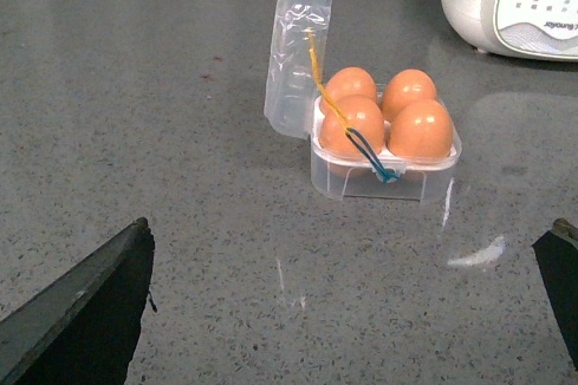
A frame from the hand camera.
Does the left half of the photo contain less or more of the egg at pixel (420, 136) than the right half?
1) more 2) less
2) less
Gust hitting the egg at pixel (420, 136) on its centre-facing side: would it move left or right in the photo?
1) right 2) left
1) right
